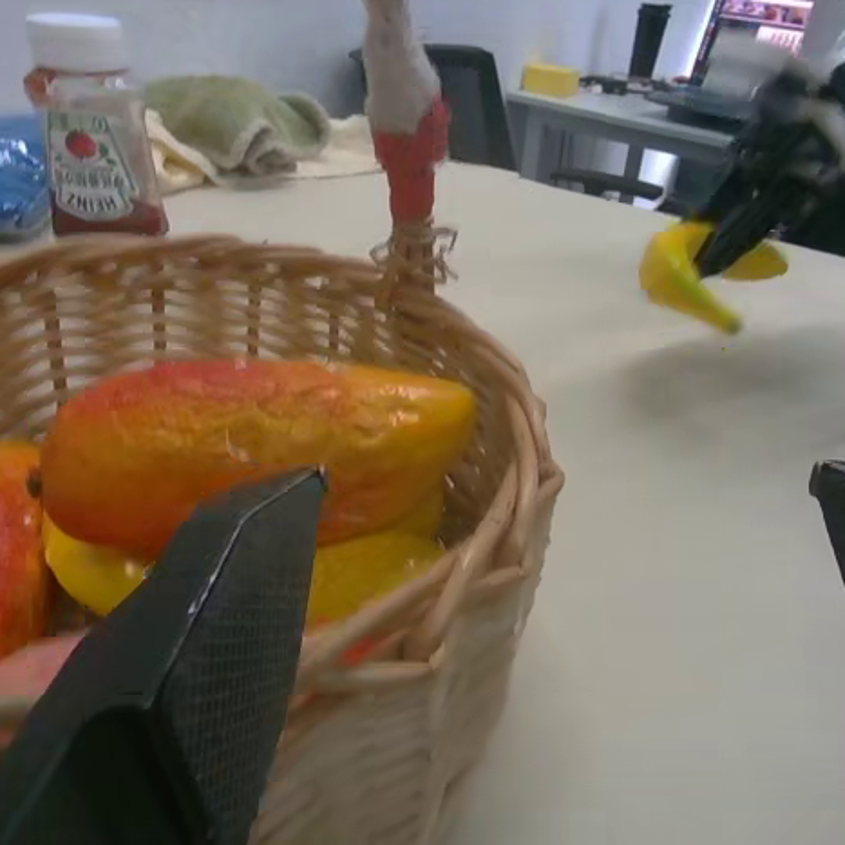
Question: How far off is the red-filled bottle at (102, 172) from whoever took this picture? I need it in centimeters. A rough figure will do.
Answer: 44 cm

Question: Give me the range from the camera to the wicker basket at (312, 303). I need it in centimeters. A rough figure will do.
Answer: 26 cm

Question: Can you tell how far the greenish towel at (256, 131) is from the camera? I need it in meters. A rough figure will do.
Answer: 0.65 m

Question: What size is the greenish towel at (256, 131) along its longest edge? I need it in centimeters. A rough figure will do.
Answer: 16 cm

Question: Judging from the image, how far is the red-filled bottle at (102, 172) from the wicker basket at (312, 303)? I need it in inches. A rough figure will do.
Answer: 11 in

